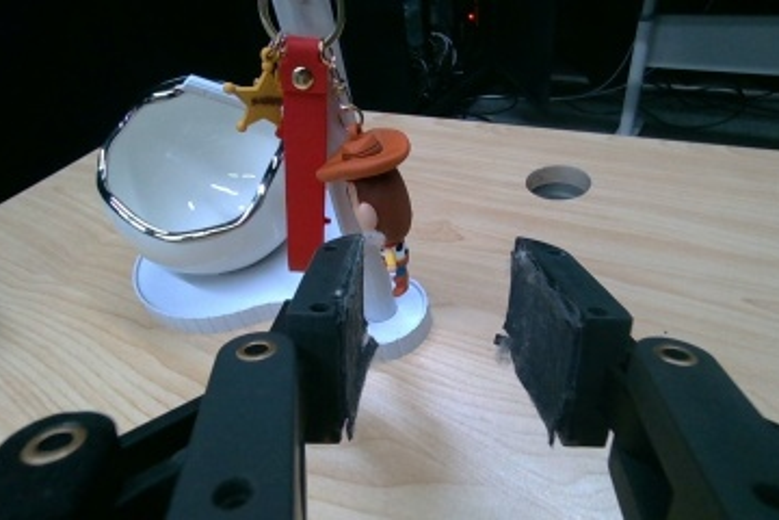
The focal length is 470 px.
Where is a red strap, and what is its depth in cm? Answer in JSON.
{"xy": [304, 128], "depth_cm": 17.9}
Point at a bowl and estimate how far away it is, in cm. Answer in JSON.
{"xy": [191, 189], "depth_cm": 35.4}
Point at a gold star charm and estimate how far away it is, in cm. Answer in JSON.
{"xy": [260, 96], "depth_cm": 17.8}
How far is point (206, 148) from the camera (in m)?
0.353
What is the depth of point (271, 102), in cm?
18.2
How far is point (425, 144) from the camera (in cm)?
45.4
